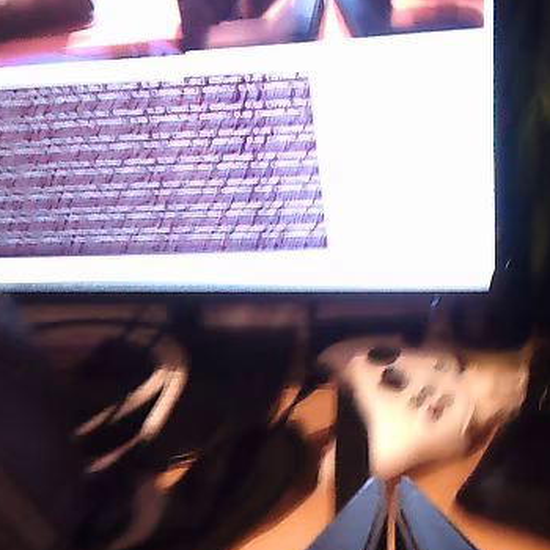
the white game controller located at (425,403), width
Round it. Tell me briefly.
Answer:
7 centimetres wide.
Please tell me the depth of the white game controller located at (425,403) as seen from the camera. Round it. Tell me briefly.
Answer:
45 centimetres.
